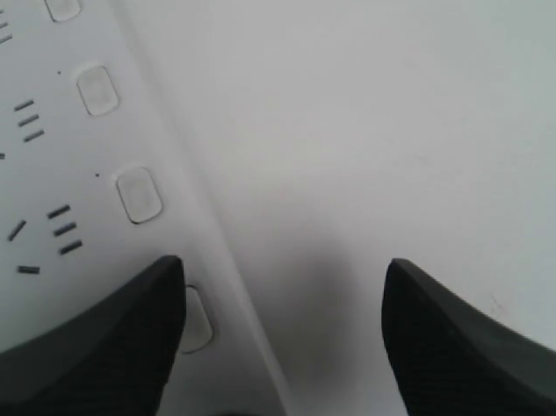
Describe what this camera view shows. A white panel with small dark markings and a row of pale rounded rectangles runs along the left side. The rest of the view is mostly a plain, pale surface, with blurry dark gripper parts reaching in from the bottom.
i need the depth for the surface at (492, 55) about 16.4 centimeters
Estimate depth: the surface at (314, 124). about 16.3 centimeters
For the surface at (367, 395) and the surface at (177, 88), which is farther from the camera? the surface at (177, 88)
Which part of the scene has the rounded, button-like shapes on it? The white panel on the left
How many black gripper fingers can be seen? Two
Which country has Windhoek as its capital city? Namibia
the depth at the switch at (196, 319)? about 13.0 centimeters
